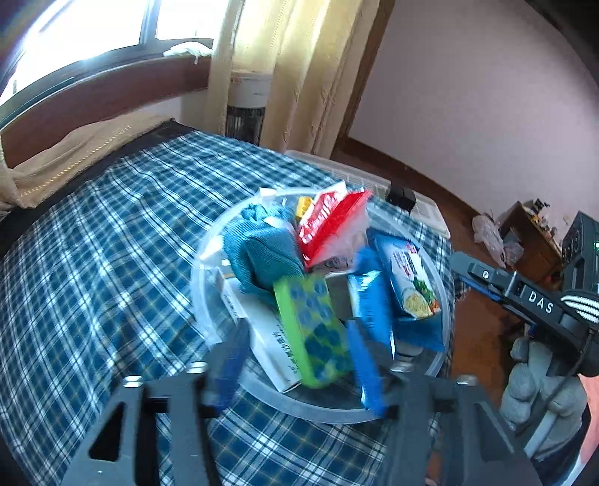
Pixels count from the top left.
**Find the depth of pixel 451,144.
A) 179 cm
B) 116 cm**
A) 179 cm

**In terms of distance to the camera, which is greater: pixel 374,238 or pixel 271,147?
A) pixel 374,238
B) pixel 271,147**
B) pixel 271,147

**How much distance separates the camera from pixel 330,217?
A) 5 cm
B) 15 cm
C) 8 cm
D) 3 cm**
B) 15 cm

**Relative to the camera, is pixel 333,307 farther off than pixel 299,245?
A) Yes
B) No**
B) No

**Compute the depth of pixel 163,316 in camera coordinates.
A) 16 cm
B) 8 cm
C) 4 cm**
A) 16 cm

